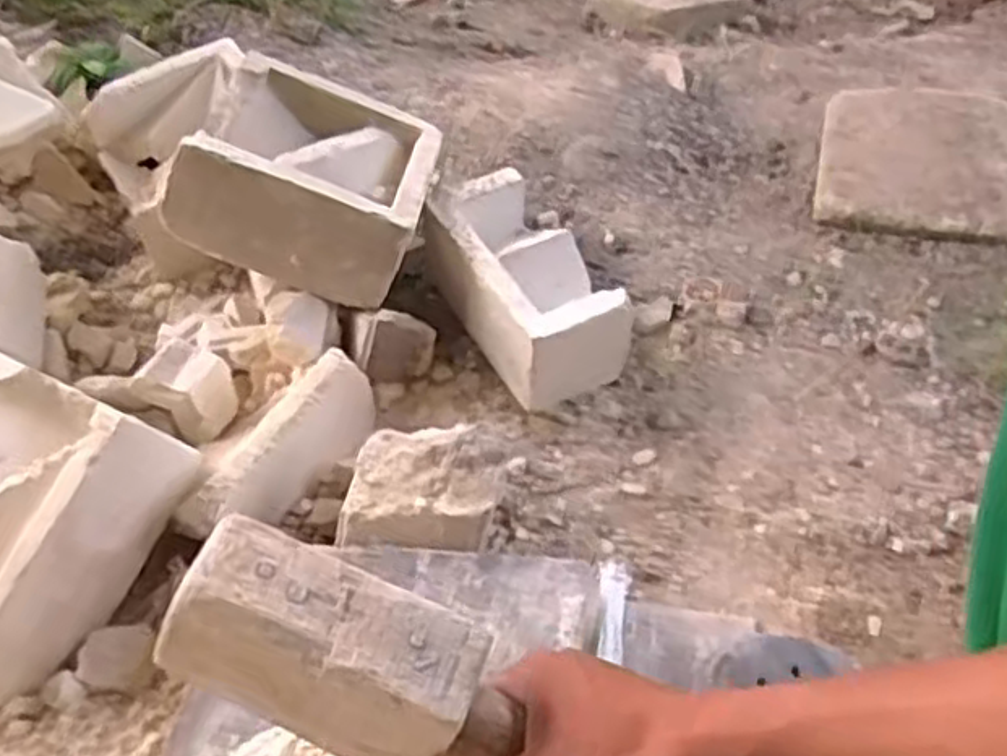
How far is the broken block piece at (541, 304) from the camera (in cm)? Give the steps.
Opposite edges: (459, 183), (601, 388)
True size: about 22.4 cm
Apparent size = sqrt((601 - 459)^2 + (388 - 183)^2) = 249 px
Focal length: about 990 px
Distance from the camera = focal length * true size / apparent size = 990 * 22.4 / 249 = 89.1 cm
